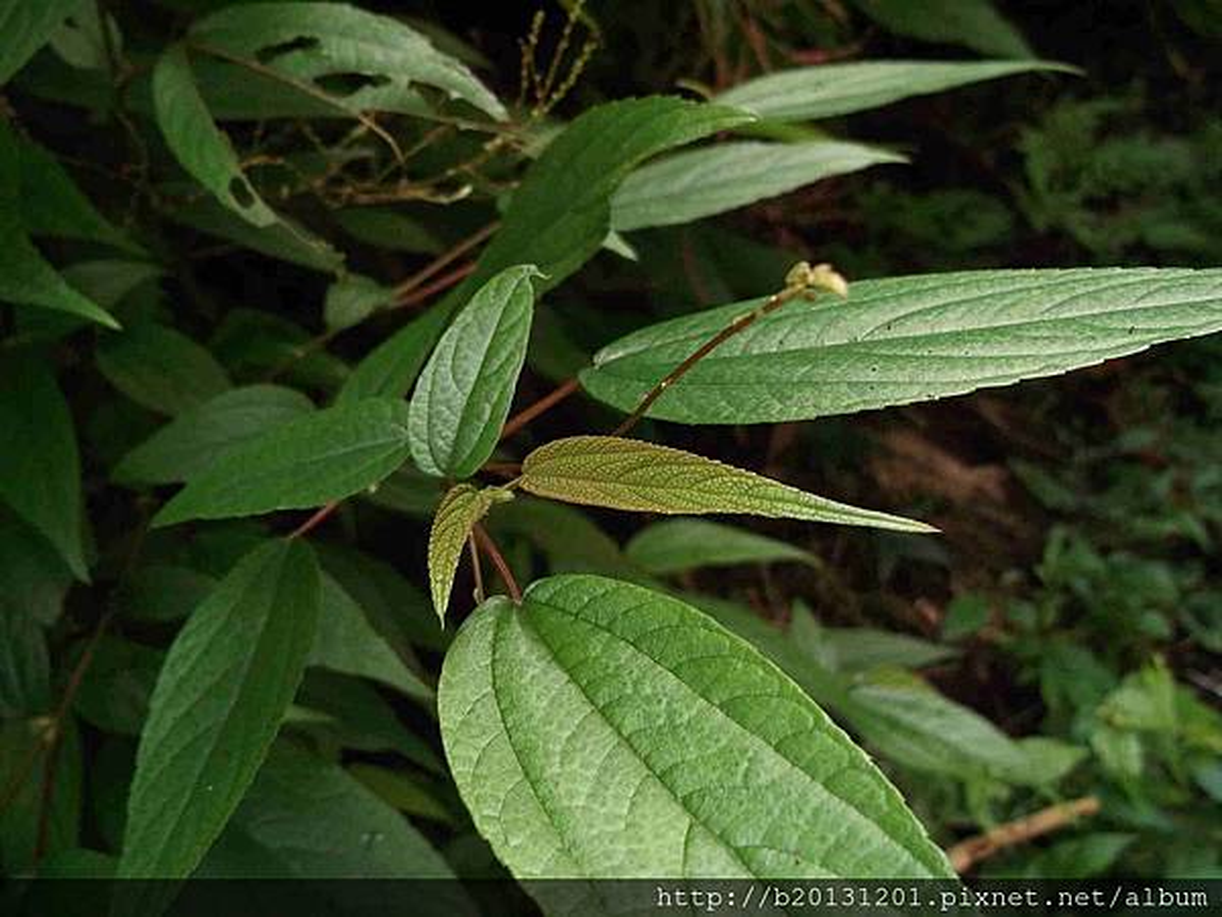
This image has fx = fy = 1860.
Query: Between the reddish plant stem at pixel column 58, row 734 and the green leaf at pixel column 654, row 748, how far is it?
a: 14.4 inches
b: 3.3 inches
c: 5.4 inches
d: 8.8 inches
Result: d
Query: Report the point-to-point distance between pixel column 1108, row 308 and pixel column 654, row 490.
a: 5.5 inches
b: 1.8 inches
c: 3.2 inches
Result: c
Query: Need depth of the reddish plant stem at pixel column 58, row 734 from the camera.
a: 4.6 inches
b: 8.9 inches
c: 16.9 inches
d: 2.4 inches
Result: c
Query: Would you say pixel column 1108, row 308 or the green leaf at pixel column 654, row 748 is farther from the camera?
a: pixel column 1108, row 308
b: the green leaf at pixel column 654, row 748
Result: a
